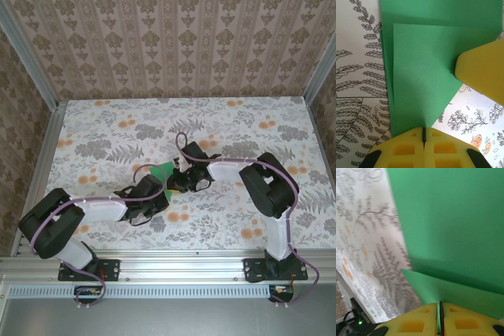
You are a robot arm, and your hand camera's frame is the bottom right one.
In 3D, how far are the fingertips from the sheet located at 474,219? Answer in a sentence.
I'd put it at 5.9 cm.
